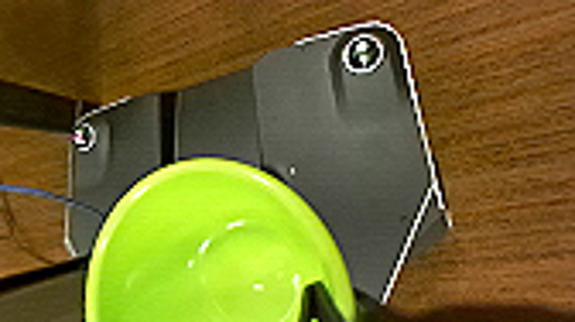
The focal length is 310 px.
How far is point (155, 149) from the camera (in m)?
0.55
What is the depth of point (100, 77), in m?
0.89
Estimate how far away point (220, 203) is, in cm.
15.1
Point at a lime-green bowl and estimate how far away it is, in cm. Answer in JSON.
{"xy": [217, 251], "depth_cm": 16.5}
